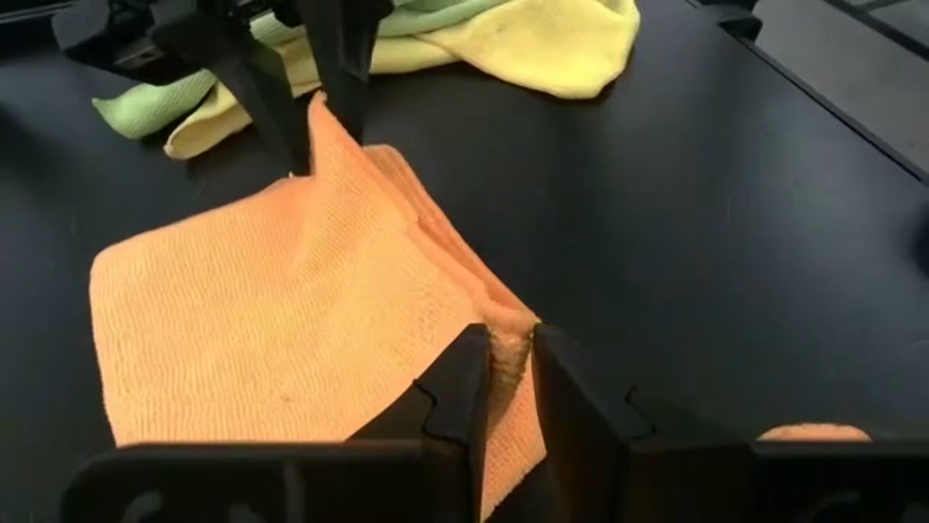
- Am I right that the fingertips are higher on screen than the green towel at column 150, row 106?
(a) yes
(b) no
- (b) no
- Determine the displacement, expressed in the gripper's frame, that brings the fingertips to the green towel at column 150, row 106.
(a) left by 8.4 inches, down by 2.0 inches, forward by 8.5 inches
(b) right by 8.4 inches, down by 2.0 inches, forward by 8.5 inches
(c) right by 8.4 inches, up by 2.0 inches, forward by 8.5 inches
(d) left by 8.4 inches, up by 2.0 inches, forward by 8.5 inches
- (d) left by 8.4 inches, up by 2.0 inches, forward by 8.5 inches
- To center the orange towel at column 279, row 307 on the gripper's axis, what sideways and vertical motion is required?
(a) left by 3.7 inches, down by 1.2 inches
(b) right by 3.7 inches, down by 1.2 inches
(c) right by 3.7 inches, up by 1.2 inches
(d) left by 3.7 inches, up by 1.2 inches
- (a) left by 3.7 inches, down by 1.2 inches
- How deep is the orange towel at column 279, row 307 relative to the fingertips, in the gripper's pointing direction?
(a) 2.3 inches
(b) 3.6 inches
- (b) 3.6 inches
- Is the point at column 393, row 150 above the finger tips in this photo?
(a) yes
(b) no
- (a) yes
